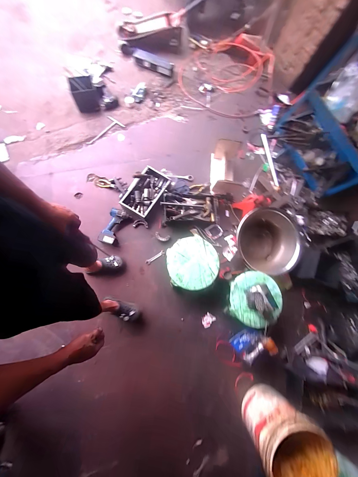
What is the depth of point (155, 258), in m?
1.233
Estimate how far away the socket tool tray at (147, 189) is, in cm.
131.3
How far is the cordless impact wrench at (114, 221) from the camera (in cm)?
121.1
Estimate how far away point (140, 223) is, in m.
1.248
